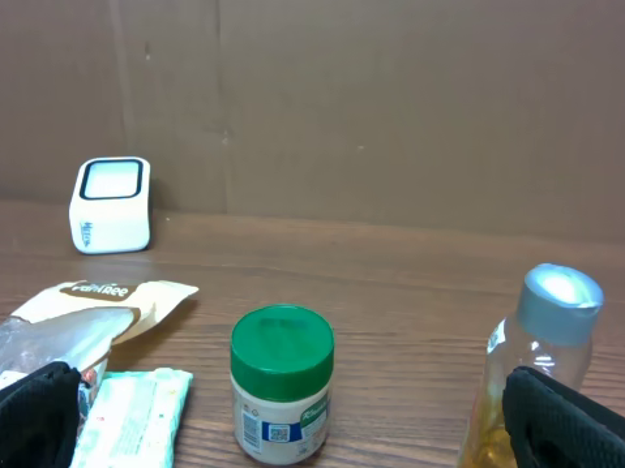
In the actual world, the surface at (x=439, y=218) is how far from the surface at (x=260, y=303)? Just about 0.314 m.
Say which is more distant from the camera: the surface at (x=519, y=413) or the surface at (x=444, y=84). The surface at (x=444, y=84) is further.
I'd like to know the distance between the surface at (x=322, y=329) and the surface at (x=519, y=413). That's roughly 0.188 m.
Along the viewing direction, how far away is the surface at (x=225, y=299)? It's roughly 0.441 m from the lens.
Compared with the surface at (x=439, y=218), is the surface at (x=322, y=329) closer to the camera? Answer yes or no. Yes.
